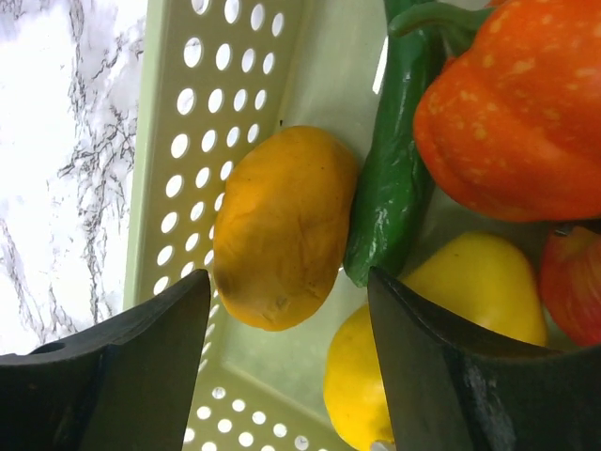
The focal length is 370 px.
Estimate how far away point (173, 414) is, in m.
0.10
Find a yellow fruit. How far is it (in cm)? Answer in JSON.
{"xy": [283, 216], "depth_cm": 13.0}
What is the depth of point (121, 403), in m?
0.07
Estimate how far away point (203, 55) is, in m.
0.12
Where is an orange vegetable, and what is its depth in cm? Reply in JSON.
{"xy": [508, 129], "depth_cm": 8.6}
